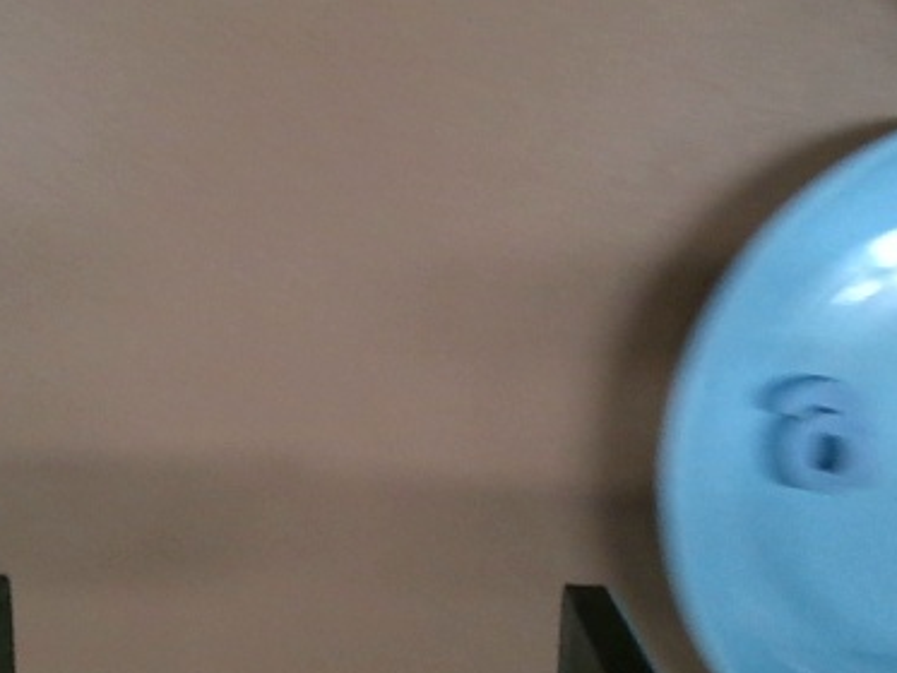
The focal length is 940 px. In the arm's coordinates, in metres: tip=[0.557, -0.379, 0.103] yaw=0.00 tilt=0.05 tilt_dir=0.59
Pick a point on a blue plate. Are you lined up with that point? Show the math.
Blue plate: pixel (886, 448)
Spot straight below the gripper: (295, 470)
Offset right in the image: about 0.174 m
Offset up in the image: about 0.002 m
Image right, in the arm's axes = (cos(yaw), sin(yaw)) = (cos(0.00), sin(0.00)) = (1.000, 0.000)
Image up, in the arm's axes = (-sin(yaw), cos(yaw)) = (0.000, 1.000)
Move = offset right * image right + offset up * image up = 0.174 * (1.000, 0.000) + 0.002 * (0.000, 1.000) = (0.174, 0.002) m
Goal = tip + move = (0.557, -0.379) + (0.174, 0.002) = (0.731, -0.377) m
Length of the move = sqrt(0.174^2 + 0.002^2) = 0.174 m
Lined up (within 0.02 m)? 0.174 >= 0.02, so no
